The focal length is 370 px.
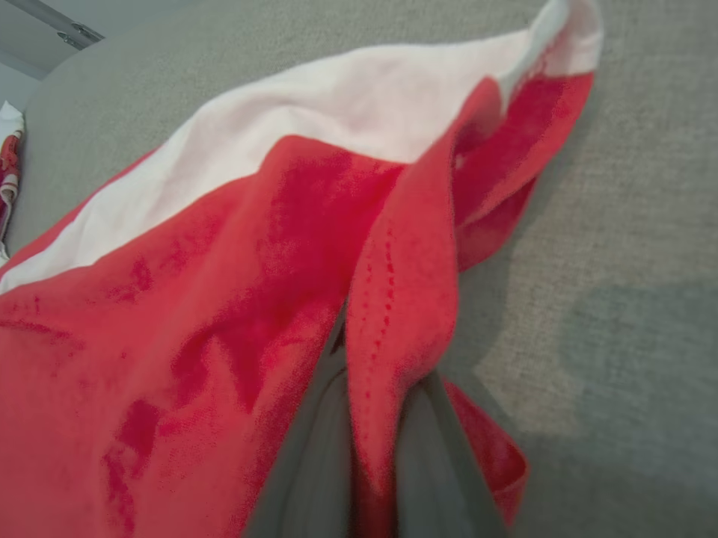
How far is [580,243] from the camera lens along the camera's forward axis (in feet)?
0.265

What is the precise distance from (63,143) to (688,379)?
14.64 inches

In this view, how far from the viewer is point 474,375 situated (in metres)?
0.090

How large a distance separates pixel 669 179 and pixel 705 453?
5.3 centimetres

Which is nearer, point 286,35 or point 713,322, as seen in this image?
point 713,322

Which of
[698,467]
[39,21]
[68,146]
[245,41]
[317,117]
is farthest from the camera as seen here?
[39,21]

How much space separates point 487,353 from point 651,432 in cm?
3.3

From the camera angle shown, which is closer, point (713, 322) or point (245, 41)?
point (713, 322)

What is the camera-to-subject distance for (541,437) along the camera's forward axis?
0.076 m

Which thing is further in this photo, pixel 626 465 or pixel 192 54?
pixel 192 54

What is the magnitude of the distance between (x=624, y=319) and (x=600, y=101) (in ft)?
0.170

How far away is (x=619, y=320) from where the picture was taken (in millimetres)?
73

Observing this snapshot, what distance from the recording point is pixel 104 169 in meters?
0.223

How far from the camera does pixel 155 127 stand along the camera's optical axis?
20.0 cm

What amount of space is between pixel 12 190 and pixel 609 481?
41.6 centimetres

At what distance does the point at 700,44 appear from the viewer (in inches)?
3.01

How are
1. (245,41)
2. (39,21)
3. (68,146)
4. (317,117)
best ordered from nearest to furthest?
(317,117) < (245,41) < (68,146) < (39,21)

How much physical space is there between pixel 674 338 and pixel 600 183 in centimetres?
3.6

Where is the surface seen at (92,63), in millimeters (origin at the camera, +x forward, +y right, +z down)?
(285, -213, -165)

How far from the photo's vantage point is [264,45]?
0.166m

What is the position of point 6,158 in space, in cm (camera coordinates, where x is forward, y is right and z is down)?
(29.5, -29.5, -9.2)

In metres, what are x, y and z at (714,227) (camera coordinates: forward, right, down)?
(0.069, 0.069, -0.008)

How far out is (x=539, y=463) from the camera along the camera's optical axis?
0.077 m
